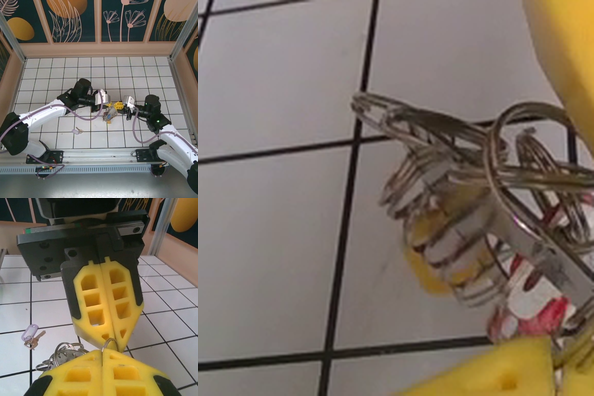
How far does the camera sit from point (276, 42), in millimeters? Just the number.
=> 436
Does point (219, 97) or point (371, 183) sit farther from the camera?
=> point (219, 97)
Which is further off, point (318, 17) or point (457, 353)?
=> point (318, 17)
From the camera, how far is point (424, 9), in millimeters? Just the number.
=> 415
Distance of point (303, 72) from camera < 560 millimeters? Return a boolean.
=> true
